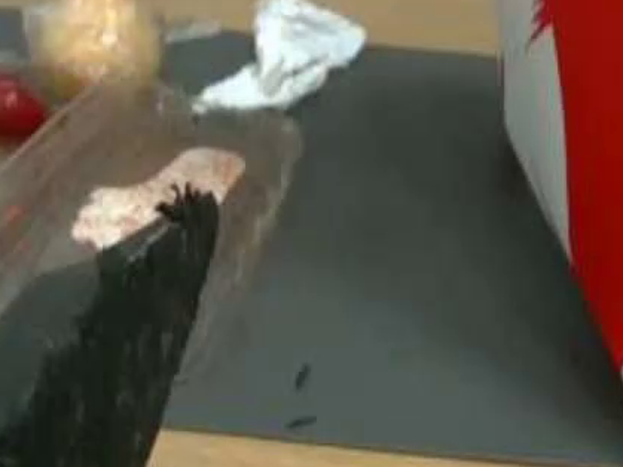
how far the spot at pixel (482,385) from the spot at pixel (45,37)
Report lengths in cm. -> 35.5
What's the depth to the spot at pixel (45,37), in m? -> 0.512
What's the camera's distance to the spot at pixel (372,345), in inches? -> 12.4
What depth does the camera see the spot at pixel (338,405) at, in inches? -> 11.4
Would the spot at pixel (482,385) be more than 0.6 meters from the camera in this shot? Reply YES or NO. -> NO
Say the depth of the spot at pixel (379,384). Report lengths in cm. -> 29.7
